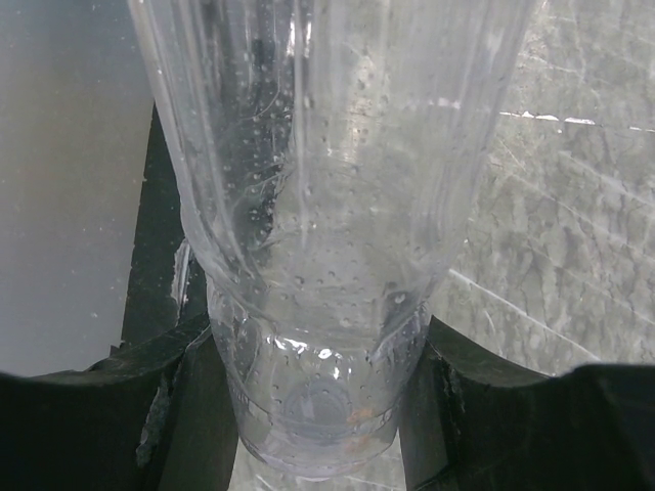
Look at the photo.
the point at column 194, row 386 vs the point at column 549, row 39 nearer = The point at column 194, row 386
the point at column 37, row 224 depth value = 36 centimeters
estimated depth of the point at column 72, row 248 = 36 centimeters
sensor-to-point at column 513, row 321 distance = 28 centimeters
